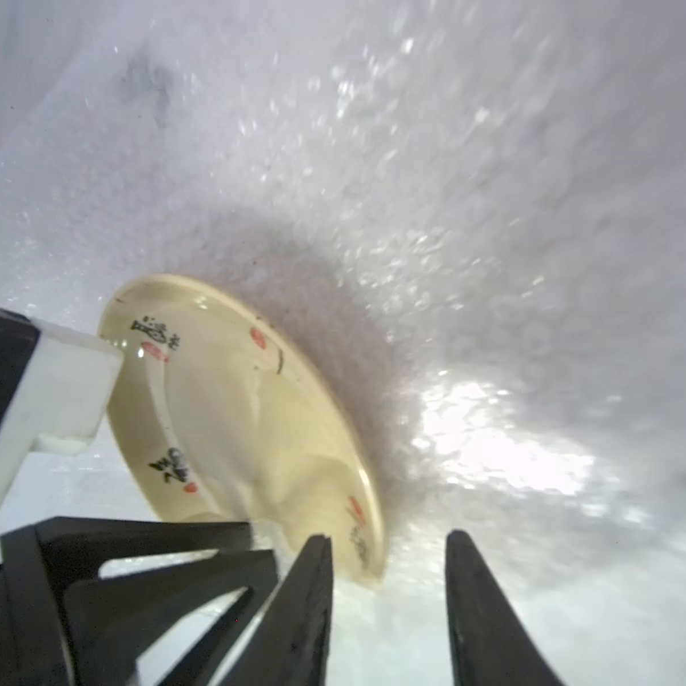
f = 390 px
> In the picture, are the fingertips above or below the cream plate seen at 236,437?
below
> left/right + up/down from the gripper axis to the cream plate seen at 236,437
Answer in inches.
2.6 inches left / 0.9 inches down
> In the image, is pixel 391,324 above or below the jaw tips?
above
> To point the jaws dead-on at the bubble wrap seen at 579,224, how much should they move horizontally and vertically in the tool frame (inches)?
1.9 inches right / 2.7 inches up
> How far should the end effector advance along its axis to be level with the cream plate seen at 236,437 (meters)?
0.071 meters
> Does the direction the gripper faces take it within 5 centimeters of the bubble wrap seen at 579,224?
no
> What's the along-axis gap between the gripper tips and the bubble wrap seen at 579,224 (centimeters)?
3.7 centimeters
